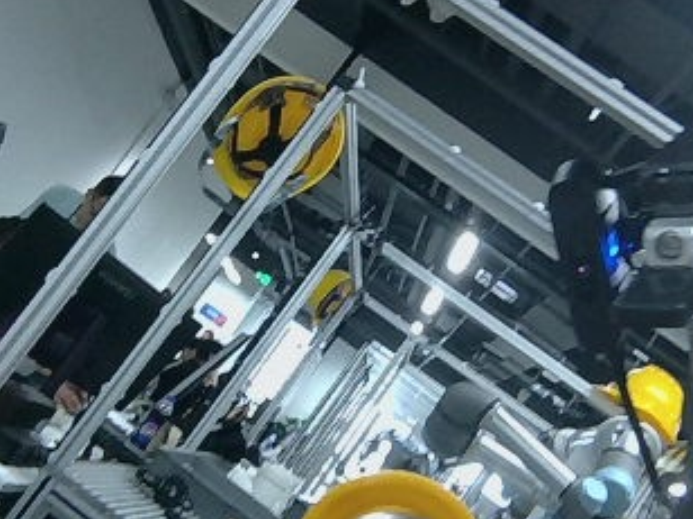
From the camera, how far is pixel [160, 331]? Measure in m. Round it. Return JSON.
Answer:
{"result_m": 1.9}
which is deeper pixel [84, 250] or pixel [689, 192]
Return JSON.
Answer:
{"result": "pixel [84, 250]"}
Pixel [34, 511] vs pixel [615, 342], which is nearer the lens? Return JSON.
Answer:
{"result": "pixel [615, 342]"}
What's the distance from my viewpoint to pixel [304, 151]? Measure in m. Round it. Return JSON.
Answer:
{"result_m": 2.0}
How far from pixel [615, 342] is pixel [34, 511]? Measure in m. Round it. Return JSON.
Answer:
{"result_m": 1.7}
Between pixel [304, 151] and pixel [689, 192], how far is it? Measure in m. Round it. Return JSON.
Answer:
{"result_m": 1.7}
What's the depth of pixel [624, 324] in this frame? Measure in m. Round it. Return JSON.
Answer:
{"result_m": 0.4}
